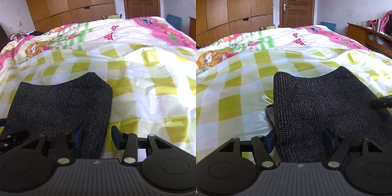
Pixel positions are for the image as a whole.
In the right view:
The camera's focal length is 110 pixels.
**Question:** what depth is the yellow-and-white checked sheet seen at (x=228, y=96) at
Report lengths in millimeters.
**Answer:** 226

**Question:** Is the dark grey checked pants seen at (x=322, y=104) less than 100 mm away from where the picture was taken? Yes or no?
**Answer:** No

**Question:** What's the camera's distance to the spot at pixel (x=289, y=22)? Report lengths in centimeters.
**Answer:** 226.2

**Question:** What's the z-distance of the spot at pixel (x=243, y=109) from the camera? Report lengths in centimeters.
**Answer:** 20.6

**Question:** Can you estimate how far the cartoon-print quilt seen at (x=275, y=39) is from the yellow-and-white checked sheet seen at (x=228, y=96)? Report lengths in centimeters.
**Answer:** 47.8

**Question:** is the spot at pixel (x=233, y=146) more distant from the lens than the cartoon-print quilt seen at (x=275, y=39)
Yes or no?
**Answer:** No

